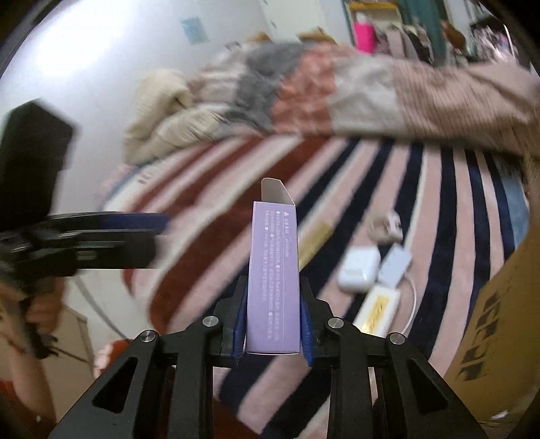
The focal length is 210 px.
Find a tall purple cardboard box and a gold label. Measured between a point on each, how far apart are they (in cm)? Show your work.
Tall purple cardboard box: pixel (273, 280), depth ≈ 10.0 cm
Gold label: pixel (376, 311), depth ≈ 16.4 cm
Gap in the image plane ≈ 10.9 cm
Depth gap = 16.4 − 10.0 = 6.4 cm
Total distance = √(gap in the image plane² + depth gap²) = √(10.9² + 6.4²) = 12.6 cm
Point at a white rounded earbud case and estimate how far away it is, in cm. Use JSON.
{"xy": [359, 268], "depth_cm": 19.4}
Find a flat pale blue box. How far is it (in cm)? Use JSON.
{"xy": [396, 263], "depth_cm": 19.3}
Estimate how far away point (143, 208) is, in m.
0.433
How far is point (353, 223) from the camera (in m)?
0.258
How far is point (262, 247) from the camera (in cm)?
10.9
